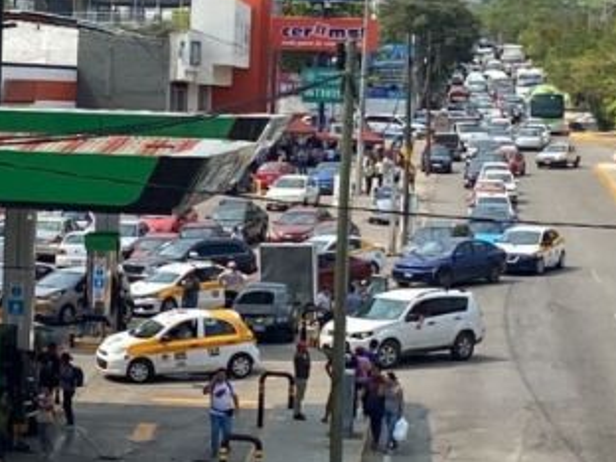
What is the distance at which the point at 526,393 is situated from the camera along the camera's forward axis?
144 ft

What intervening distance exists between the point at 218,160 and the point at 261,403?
26.1ft

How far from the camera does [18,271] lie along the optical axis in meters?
39.6

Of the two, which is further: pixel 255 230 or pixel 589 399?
pixel 255 230

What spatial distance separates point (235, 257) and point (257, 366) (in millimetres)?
12387

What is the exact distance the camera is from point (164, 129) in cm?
3568

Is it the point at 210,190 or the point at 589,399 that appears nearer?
the point at 210,190

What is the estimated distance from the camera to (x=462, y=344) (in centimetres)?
4889

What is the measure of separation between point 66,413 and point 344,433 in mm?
5094

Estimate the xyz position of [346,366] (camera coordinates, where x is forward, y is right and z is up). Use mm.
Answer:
(38659, 685, -2427)

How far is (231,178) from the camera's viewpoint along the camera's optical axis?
35.6 m

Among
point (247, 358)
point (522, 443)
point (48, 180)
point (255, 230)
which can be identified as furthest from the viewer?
point (255, 230)

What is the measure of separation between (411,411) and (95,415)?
20.2 ft

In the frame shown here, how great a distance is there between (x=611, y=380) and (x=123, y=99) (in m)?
27.2

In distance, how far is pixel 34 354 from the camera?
39.8 metres

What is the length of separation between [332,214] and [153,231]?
10170 millimetres

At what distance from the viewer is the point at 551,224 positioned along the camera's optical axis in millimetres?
78413

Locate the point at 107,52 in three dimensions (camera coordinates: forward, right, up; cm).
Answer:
(6854, -641, 574)

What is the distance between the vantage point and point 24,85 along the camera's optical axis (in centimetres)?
6388

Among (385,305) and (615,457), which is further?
(385,305)

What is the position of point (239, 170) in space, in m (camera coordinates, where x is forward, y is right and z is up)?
(36.12, -1.14, 1.01)

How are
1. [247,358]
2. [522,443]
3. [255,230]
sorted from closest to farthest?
[522,443]
[247,358]
[255,230]

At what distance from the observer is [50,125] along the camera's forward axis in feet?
112
